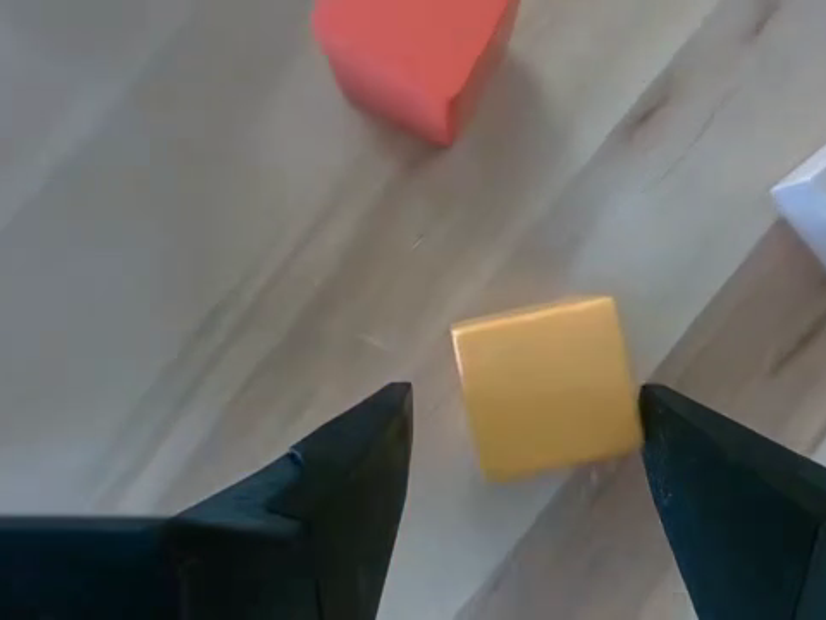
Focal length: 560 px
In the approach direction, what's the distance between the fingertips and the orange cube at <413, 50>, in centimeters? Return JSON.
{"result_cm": 1.3}
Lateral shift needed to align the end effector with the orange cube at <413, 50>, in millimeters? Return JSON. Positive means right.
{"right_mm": -23}
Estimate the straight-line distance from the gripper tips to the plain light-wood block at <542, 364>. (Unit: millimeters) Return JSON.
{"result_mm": 13}
